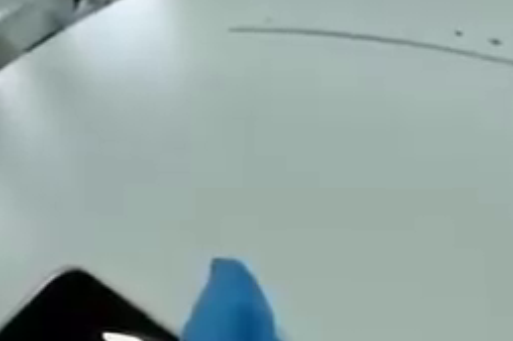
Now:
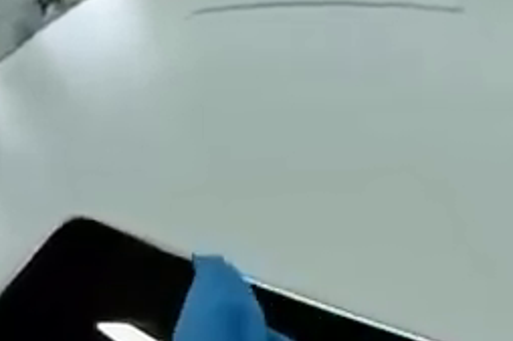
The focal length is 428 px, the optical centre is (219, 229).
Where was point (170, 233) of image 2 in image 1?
[184, 298]
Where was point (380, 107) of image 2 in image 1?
[433, 174]
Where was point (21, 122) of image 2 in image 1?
[33, 128]
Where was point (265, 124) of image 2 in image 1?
[302, 176]
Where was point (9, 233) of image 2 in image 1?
[5, 260]
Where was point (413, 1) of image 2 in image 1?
[468, 46]
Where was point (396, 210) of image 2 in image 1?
[445, 308]
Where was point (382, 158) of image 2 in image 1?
[433, 239]
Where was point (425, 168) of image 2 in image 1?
[479, 257]
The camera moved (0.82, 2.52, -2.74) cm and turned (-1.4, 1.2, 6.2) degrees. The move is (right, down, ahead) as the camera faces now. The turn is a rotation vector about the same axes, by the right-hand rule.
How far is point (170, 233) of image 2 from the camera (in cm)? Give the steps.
Same point in image 1: (184, 298)
Lens distortion: small
Without the rotation = (184, 298) rotated by (1.4, -1.2, -6.2) degrees = (182, 291)
Shift in y = 291 - 233 = 58 px
Pixels from centre = 291 - 229 = 62 px
Depth = (focal length * move down - pixels from centre * move ahead) / shift = (428 * 2.52 - 62 * (-2.74)) / 58 = (1078.56 - (-169.88)) / 58 = 1248.44 / 58 = 21.5 cm
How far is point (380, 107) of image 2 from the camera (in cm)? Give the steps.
Same point in image 1: (433, 174)
Lens distortion: too large to triangulate
Estimated depth ~ 22.1 cm
